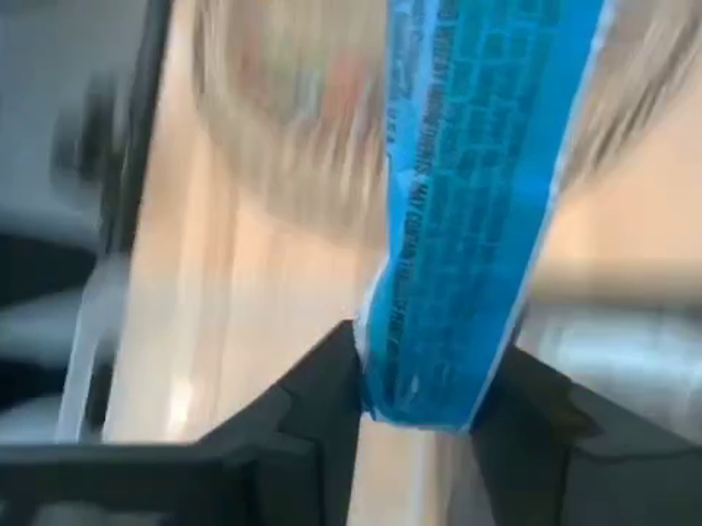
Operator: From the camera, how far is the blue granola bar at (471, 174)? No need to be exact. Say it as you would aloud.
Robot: sixty-two millimetres
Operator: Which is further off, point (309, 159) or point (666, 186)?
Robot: point (309, 159)
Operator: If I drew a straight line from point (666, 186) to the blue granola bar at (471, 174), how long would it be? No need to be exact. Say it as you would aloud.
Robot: two hundred sixty millimetres
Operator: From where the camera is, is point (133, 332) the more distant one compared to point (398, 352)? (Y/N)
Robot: Y
